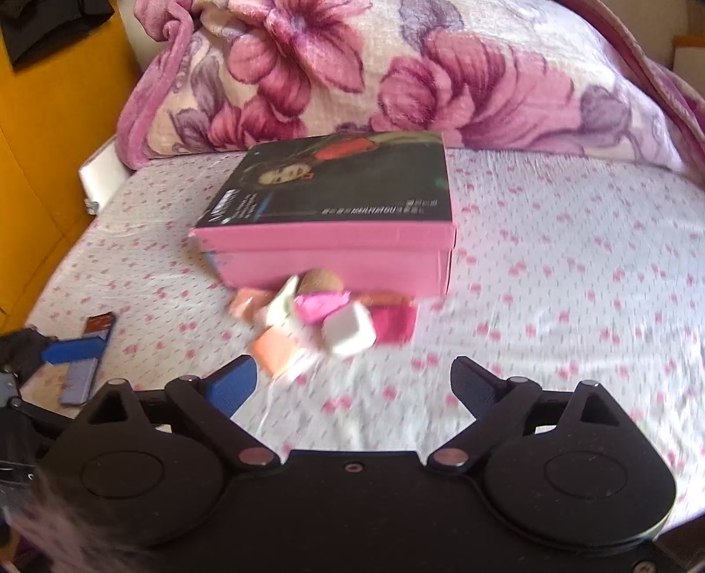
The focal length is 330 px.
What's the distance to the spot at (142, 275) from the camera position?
476 mm
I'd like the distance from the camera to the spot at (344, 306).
340 mm
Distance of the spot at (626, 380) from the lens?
244 mm
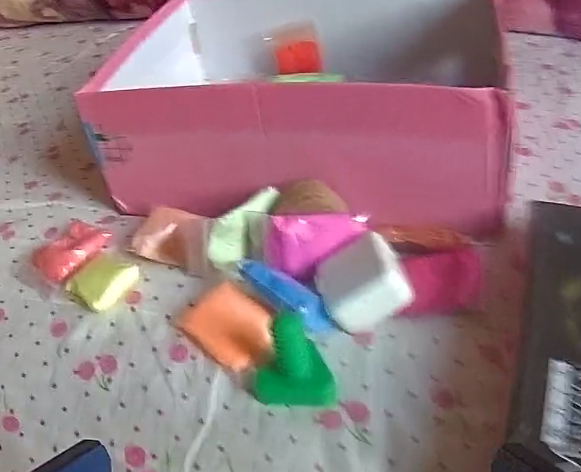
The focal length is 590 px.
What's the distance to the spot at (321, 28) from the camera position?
516 mm
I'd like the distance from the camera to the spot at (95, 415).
304 mm
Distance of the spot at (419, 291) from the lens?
335 mm
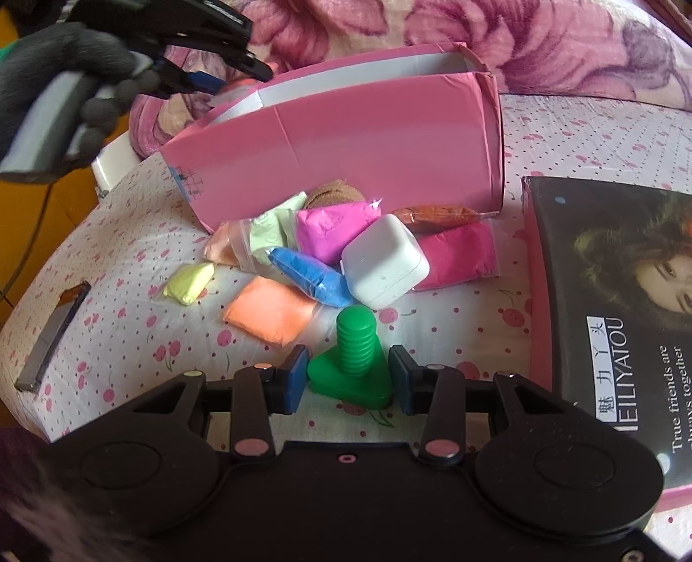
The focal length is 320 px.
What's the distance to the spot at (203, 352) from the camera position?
193 mm
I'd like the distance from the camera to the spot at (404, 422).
129 mm
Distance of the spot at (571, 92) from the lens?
369 mm
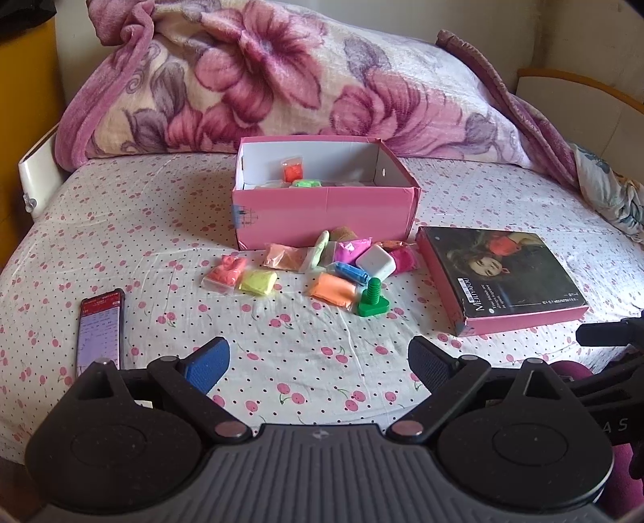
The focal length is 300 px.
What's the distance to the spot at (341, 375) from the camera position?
320 mm
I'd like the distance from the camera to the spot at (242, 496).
40 mm
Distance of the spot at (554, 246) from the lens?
532 mm
